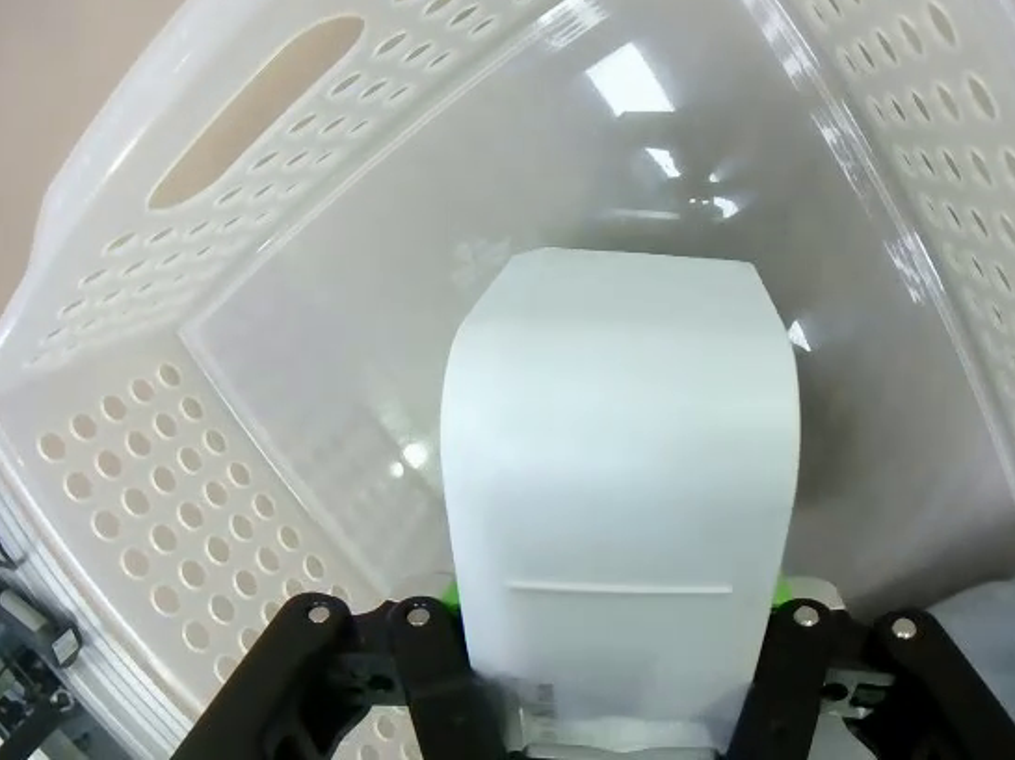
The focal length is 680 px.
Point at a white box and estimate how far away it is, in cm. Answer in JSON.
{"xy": [621, 428], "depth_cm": 7.7}
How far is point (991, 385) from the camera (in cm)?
13.9
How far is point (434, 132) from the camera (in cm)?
15.7
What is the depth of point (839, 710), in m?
0.09
